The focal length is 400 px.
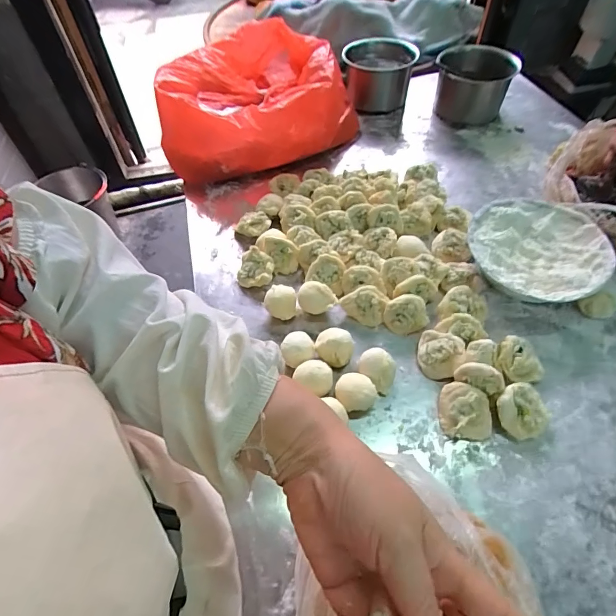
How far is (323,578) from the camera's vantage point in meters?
0.230

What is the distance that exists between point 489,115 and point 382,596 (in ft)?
2.786

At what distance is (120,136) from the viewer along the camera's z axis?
187.1 centimetres

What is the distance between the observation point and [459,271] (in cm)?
54.2

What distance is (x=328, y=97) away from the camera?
2.263 ft

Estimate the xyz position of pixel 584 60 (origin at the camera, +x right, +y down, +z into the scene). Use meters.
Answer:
(1.172, -1.050, 1.673)

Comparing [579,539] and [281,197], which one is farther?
[281,197]

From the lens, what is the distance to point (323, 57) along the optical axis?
2.354ft

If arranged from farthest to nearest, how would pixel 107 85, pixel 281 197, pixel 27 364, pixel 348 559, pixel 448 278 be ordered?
1. pixel 107 85
2. pixel 281 197
3. pixel 448 278
4. pixel 348 559
5. pixel 27 364

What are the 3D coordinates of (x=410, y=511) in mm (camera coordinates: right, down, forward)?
(55, 109, 211)

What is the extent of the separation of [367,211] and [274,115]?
0.226m

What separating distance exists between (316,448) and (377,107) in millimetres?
817

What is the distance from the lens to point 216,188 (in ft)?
2.377

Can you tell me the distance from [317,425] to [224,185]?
0.593m

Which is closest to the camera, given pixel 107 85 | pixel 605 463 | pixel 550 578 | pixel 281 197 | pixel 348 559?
pixel 348 559

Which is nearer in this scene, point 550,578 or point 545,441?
point 550,578

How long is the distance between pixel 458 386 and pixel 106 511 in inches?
15.22

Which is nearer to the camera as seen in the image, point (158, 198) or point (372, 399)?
point (372, 399)

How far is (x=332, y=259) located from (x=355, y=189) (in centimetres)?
15.1

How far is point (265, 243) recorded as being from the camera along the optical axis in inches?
23.08

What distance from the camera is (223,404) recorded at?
22.5 centimetres

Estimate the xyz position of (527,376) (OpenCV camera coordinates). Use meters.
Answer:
(0.256, 0.079, 0.460)

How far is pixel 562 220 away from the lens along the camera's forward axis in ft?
1.848
